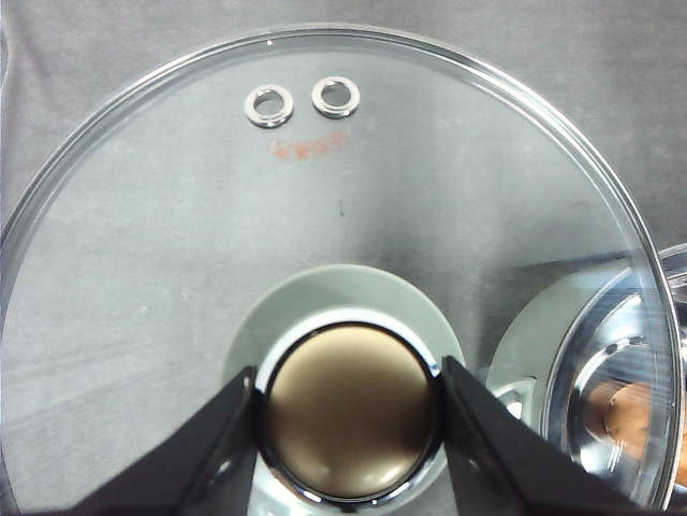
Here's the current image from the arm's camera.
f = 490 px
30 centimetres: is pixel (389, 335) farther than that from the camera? Nope.
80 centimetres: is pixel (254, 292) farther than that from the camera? Nope.
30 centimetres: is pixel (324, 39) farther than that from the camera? Nope.
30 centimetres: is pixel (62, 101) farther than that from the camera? Yep.
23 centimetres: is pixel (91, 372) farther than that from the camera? Yep.
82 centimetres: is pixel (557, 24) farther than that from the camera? Nope.
